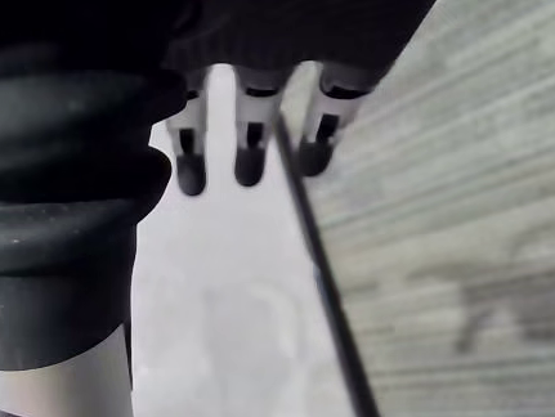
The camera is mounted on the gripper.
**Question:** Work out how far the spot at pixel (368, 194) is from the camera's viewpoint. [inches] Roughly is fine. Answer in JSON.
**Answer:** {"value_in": 25}

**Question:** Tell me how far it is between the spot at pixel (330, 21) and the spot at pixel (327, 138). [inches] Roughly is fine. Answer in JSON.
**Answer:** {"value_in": 4}

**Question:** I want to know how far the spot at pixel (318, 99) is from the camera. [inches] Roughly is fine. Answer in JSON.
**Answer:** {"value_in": 6}

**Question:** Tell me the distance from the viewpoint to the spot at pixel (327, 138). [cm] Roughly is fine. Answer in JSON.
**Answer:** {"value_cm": 17}

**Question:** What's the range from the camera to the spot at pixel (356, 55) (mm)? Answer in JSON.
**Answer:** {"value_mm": 97}

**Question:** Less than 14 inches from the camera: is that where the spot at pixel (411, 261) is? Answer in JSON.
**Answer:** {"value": false}

